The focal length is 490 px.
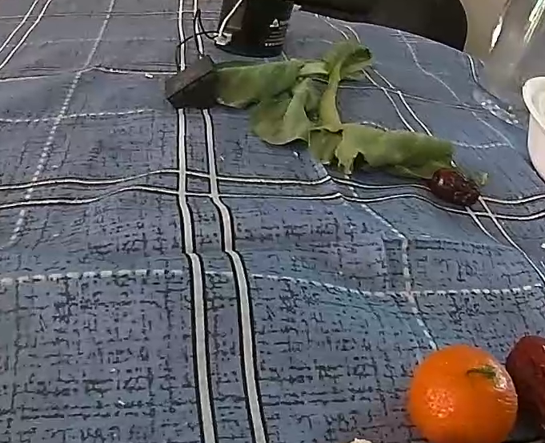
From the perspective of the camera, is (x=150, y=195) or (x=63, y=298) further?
(x=150, y=195)

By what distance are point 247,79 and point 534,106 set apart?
0.196 meters

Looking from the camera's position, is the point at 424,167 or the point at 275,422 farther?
the point at 424,167

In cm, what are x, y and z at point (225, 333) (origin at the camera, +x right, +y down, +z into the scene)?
(-1.5, 3.4, 15.1)

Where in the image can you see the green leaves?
(332, 114)

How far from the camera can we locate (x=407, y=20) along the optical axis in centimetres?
115.8

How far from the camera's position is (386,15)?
116.2 centimetres

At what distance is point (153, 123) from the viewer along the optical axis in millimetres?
267

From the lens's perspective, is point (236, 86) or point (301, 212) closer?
point (301, 212)

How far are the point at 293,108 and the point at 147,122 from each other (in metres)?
0.082

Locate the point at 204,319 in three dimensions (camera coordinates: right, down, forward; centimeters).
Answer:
(-2.1, 3.0, 15.1)

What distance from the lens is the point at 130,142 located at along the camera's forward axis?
24.7cm

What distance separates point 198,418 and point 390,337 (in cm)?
7.3

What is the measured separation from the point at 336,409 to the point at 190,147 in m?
0.157

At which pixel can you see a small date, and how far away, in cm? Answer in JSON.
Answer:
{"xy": [454, 186], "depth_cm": 25.3}

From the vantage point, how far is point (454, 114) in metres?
0.381

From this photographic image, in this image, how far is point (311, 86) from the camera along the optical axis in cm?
31.5

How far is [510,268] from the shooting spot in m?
0.204

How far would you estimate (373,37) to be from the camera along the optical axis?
49.5 cm
